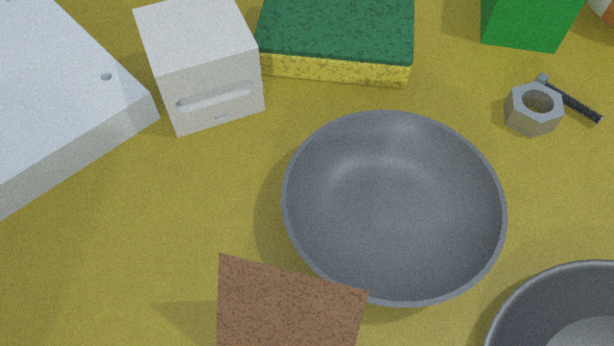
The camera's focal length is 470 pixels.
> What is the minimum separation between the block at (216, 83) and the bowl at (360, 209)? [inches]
2.0 inches
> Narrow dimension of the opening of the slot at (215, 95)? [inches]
0.5 inches
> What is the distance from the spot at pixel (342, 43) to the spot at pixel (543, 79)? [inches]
5.6 inches
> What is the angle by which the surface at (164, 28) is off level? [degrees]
0°
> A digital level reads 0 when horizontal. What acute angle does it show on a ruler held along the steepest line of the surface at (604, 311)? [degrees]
16°
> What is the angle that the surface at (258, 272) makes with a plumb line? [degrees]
27°
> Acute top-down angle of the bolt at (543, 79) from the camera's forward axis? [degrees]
43°
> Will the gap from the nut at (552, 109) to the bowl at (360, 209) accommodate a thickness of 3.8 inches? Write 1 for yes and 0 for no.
0
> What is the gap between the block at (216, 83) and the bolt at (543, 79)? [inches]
7.4 inches
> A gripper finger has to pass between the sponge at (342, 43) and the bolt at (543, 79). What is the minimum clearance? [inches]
3.4 inches
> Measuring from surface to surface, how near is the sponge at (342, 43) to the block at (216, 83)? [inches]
0.2 inches
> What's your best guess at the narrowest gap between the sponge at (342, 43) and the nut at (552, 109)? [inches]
2.7 inches
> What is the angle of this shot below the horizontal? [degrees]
57°
